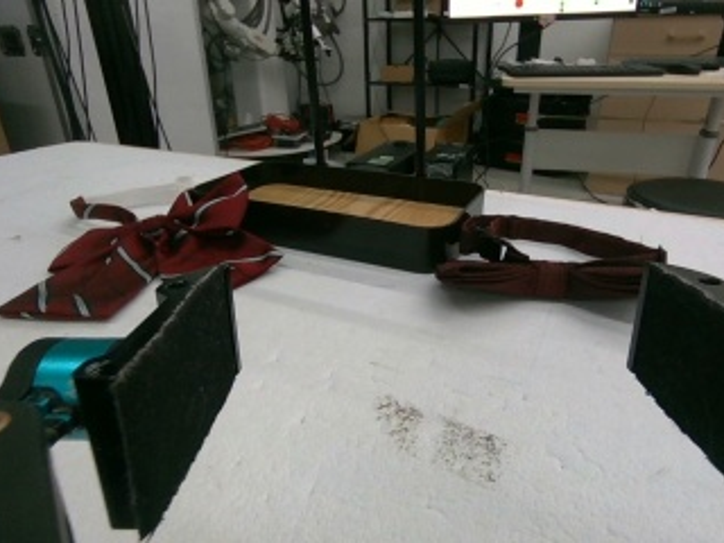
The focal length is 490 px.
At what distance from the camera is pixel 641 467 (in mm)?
160

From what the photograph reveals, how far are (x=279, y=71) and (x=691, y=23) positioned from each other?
2.156 metres

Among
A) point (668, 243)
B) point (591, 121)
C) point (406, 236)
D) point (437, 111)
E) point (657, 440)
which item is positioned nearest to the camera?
point (657, 440)

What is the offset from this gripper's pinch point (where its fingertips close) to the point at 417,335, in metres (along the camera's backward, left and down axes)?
(-0.124, -0.013, 0.025)

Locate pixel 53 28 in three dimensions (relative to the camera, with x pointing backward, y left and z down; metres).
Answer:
(-1.511, 0.930, -0.734)

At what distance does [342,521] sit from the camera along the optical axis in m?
0.149

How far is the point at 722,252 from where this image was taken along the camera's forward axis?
305 mm

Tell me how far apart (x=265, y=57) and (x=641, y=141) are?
202.4cm

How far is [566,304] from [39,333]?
26.9 centimetres

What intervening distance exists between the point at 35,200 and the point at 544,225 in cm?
43.9

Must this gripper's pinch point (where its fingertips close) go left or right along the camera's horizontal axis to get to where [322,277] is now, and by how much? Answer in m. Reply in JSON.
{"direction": "left", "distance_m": 0.037}

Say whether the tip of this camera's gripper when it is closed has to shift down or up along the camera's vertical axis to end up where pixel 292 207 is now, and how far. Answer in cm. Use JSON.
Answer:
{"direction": "up", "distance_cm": 4.8}

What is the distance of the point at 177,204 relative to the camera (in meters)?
0.336

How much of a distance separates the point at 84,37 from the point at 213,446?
5.410 feet

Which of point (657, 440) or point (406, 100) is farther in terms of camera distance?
point (406, 100)

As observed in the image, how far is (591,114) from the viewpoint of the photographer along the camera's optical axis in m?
2.199

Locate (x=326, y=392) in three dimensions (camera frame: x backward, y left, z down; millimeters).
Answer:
(-203, 14, 50)

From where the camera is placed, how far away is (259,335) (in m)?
0.241

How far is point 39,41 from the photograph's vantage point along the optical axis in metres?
1.776

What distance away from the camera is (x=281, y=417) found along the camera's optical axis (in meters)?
0.190

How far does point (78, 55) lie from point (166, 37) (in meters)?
0.358

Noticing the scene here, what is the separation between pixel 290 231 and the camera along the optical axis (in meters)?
0.327

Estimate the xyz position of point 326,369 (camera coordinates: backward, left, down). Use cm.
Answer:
(-21.6, 1.5, 4.3)

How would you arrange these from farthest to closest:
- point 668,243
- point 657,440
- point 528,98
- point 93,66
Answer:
point 528,98 > point 93,66 > point 668,243 > point 657,440

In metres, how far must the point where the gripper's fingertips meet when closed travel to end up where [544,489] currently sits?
0.089

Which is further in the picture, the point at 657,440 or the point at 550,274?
the point at 550,274

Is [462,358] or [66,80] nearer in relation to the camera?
[462,358]
